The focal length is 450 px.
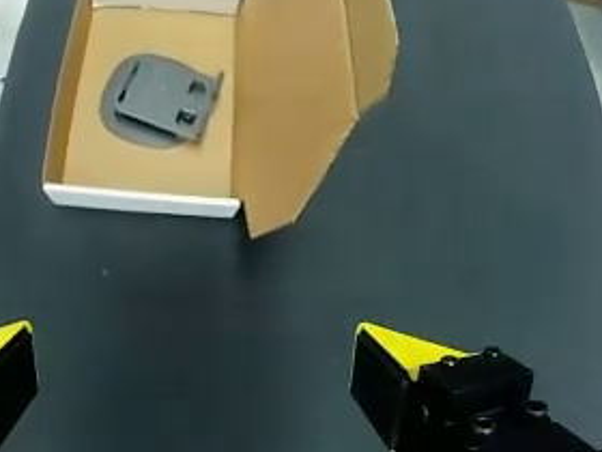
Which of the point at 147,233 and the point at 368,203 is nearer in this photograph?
the point at 147,233

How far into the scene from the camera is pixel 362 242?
0.378m

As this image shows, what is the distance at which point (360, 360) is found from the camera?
11.4 cm

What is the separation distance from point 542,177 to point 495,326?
0.171 m

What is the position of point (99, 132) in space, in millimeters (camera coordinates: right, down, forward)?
(-160, -74, 331)

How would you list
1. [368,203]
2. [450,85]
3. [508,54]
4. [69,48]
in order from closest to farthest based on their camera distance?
[69,48] < [368,203] < [450,85] < [508,54]

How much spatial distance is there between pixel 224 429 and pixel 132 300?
0.124 meters

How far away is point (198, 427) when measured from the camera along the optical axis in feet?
1.040

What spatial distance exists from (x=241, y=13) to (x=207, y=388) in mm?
315

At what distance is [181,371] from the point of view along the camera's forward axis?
12.63 inches

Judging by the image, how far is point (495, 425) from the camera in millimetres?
71

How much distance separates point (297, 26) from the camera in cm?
25.6

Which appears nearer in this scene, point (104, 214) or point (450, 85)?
point (104, 214)

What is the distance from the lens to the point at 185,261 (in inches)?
13.24

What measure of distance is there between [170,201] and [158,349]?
11.3cm

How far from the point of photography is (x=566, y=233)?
44.9cm

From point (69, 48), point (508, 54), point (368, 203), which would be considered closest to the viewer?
point (69, 48)

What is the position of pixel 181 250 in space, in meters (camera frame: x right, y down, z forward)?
(-0.090, 0.020, 0.337)

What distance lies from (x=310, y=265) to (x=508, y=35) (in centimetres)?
38.0

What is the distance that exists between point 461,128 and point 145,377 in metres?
0.364

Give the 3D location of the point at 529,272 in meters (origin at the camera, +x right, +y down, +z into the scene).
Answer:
(0.239, 0.054, 0.424)

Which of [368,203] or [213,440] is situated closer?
[213,440]

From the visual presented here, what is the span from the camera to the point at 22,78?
1.062 feet
